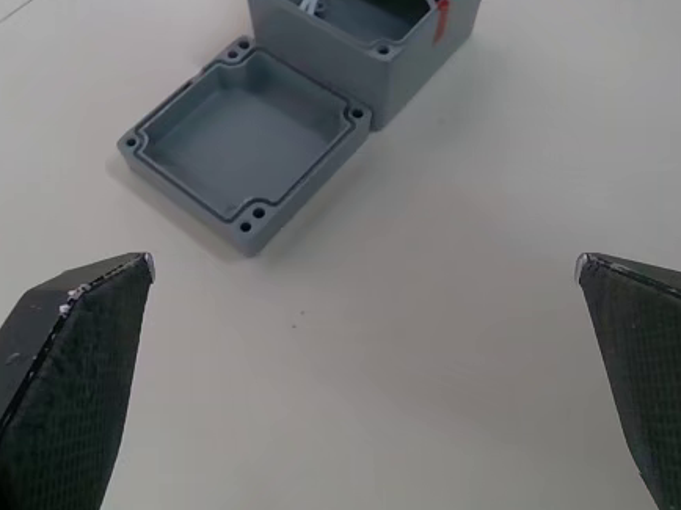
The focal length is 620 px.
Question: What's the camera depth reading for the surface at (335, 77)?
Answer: 9.9 inches

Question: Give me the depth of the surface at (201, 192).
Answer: 9.7 inches

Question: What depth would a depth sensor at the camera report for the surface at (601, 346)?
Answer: 3.9 inches

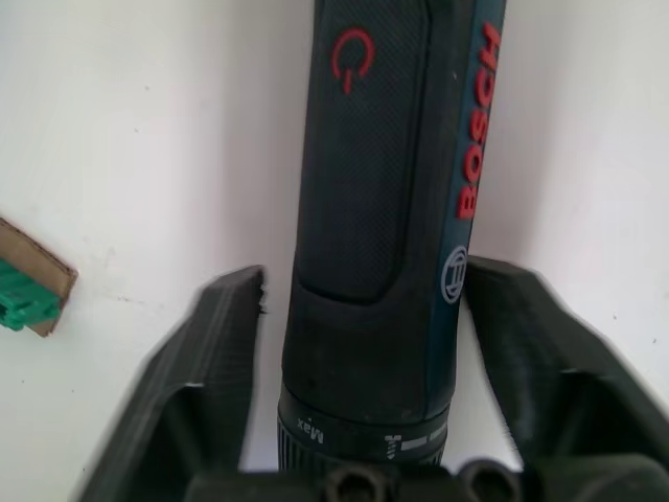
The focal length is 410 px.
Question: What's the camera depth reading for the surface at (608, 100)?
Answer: 3.4 inches

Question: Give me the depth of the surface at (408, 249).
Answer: 3.0 inches

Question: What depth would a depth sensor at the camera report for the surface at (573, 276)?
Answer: 3.7 inches

